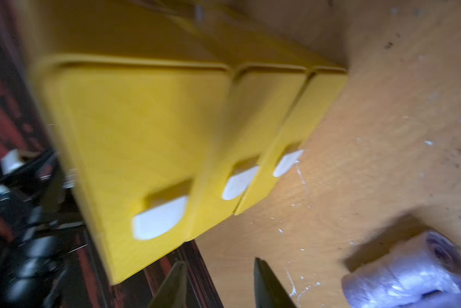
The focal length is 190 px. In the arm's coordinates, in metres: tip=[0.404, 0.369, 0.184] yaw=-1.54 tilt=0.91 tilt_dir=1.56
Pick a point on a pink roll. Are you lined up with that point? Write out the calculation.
Pink roll: at (424, 267)
Spot straight below the gripper: (353, 170)
Offset right in the picture ≈ 0.070 m
Offset up in the picture ≈ -0.039 m
Picture right, in the arm's axes = (cos(yaw), sin(yaw)) = (cos(-1.54), sin(-1.54)) = (0.031, -1.000)
Picture up, in the arm's axes = (-sin(yaw), cos(yaw)) = (1.000, 0.031)
Move = offset right * picture right + offset up * picture up = 0.070 * (0.031, -1.000) + (-0.039) * (1.000, 0.031) = (-0.037, -0.071) m
Target = tip + move = (0.404, 0.369) + (-0.037, -0.071) = (0.367, 0.298) m
Distance to move = sqrt((-0.037)^2 + (-0.071)^2) = 0.080 m
Lined up (within 0.02 m)? 0.080 >= 0.02, so no
